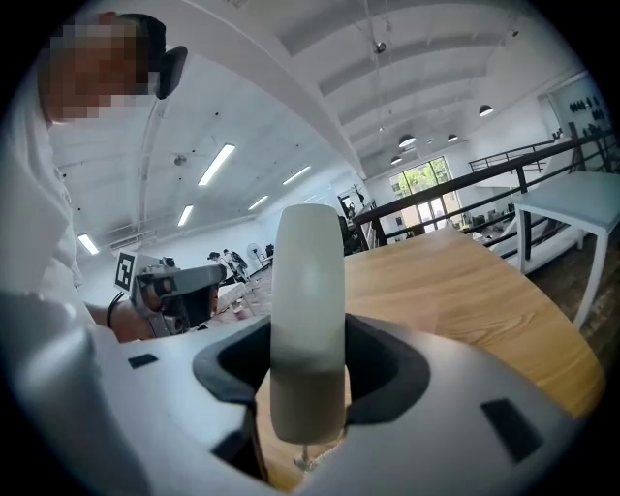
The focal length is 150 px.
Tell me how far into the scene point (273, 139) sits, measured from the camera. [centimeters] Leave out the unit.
344.8
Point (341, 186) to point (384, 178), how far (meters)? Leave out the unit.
2.792
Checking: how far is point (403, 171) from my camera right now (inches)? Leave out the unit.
230.7
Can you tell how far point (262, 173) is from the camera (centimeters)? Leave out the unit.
509.0
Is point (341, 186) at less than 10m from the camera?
yes
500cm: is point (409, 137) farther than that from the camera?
no
